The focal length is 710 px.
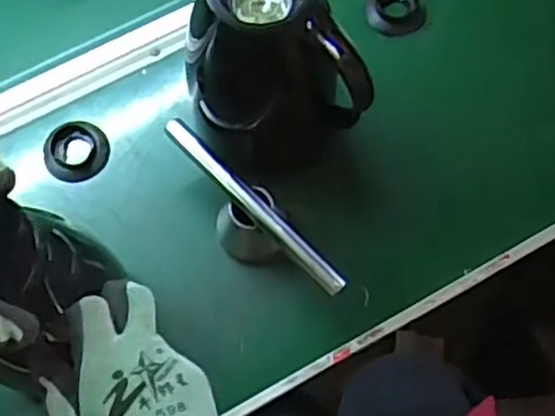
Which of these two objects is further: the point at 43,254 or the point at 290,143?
the point at 290,143

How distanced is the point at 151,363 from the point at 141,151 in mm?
295

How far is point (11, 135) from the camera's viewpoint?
2.131 ft

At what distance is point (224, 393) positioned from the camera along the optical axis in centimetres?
62.0

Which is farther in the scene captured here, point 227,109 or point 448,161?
point 448,161

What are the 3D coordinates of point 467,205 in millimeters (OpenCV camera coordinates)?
(174, -2, 653)

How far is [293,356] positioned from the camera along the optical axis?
62.0cm

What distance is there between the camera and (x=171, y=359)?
0.414 m

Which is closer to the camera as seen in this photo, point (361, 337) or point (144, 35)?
point (361, 337)

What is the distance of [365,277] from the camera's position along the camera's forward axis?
640 millimetres

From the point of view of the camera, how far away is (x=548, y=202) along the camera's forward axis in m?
0.633

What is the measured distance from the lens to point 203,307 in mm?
643

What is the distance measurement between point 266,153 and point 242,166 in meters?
0.027

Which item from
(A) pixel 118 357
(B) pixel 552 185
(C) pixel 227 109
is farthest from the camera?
(B) pixel 552 185

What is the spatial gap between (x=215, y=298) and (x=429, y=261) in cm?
19.5

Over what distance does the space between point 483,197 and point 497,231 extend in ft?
0.113

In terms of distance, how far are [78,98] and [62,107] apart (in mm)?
17

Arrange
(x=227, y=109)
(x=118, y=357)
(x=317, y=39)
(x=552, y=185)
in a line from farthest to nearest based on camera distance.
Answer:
(x=552, y=185), (x=227, y=109), (x=317, y=39), (x=118, y=357)

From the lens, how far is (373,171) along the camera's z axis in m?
0.669

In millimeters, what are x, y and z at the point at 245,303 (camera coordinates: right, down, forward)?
(-29, 86, 639)

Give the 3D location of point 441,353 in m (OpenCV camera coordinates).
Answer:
(0.357, 0.317, 1.554)

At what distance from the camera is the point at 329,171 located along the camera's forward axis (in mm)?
659

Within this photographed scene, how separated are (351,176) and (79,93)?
10.57 inches
